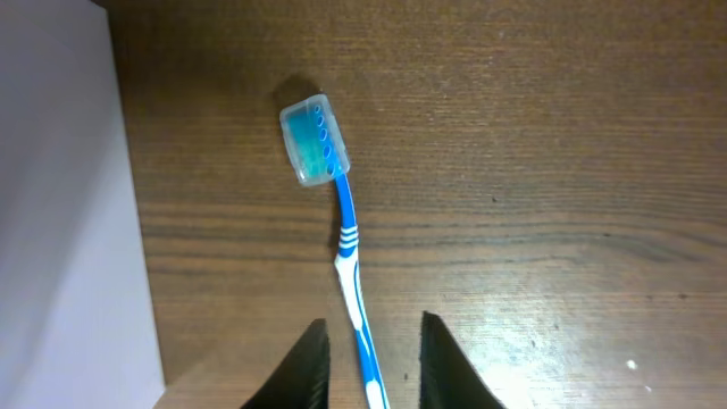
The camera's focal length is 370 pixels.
[request] Estimate how much forward motion is left before the fingertips draw level with the blue plastic toothbrush at 311,132. Answer in cm.
[reply] 8.3 cm.
[request] What would it take, sideways and vertically, for the arm to point at the blue plastic toothbrush at 311,132? Answer in cm.
[reply] 2.1 cm to the left, then 3.4 cm up.
